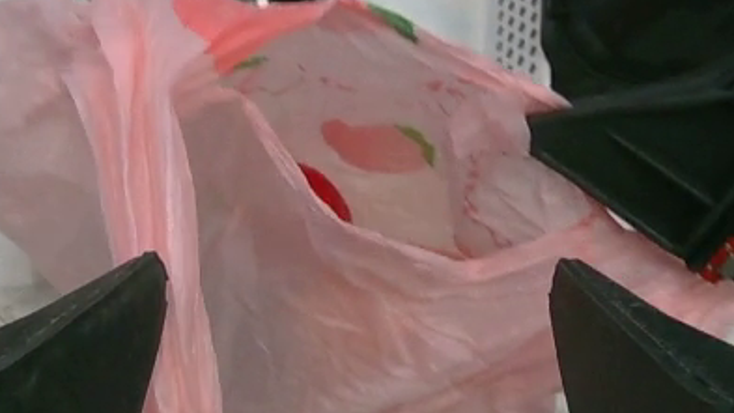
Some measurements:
Figure out the distance from the fingertips to the pink plastic bag at (x=131, y=122). Give it in m. Roughly is fine. Just the number.
=> 0.08
